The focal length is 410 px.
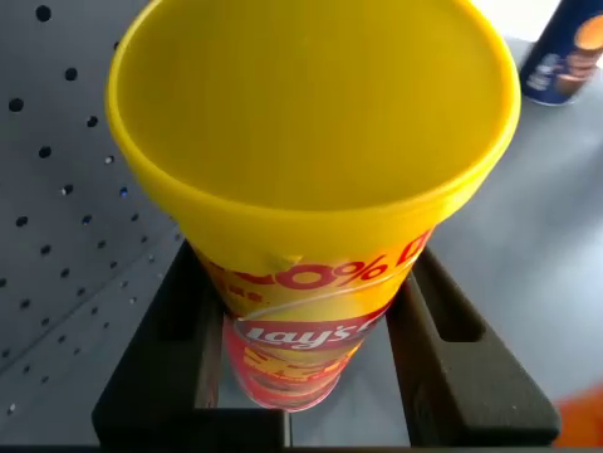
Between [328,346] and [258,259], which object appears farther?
[328,346]

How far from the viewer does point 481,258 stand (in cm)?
33.5

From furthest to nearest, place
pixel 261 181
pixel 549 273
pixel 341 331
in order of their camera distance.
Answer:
pixel 549 273, pixel 341 331, pixel 261 181

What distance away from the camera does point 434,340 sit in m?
0.080

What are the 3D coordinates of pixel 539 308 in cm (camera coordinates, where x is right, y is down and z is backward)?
(17.2, 6.0, -31.0)

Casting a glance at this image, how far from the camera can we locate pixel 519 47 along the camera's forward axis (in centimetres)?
49.3

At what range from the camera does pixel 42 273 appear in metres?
0.213

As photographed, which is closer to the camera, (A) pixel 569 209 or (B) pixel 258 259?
(B) pixel 258 259

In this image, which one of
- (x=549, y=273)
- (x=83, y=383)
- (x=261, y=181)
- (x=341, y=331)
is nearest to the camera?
(x=261, y=181)

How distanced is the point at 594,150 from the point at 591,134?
2.6 centimetres

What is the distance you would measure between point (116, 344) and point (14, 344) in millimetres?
74

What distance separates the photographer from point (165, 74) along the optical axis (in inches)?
2.44

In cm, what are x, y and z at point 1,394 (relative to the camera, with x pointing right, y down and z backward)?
(-18.4, 10.3, -23.4)

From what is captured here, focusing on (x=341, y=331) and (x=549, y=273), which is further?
(x=549, y=273)

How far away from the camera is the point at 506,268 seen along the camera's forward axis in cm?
33.1

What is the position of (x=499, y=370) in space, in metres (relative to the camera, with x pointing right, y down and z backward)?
(0.035, 0.025, -0.075)

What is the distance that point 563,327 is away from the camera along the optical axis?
30.3 centimetres

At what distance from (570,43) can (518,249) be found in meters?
0.209

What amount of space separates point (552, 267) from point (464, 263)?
68 mm

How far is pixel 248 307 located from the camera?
83 mm

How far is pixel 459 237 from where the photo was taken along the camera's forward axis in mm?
345

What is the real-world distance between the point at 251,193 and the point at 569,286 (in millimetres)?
344

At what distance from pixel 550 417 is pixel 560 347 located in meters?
0.269
